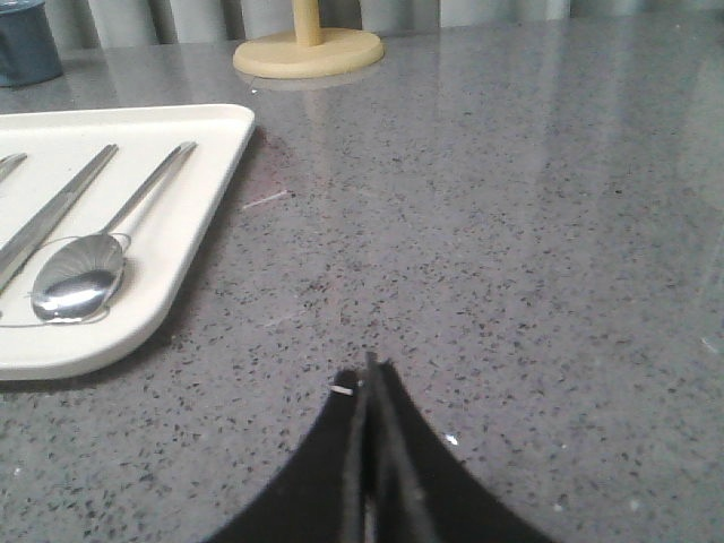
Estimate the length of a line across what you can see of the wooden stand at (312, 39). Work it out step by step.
True size ≈ 12.6 cm
Endpoints: (259, 39), (379, 39)
Apparent size = 379 - 259 = 120 px
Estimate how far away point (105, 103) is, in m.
0.472
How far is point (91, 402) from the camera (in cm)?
19.3
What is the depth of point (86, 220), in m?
0.300
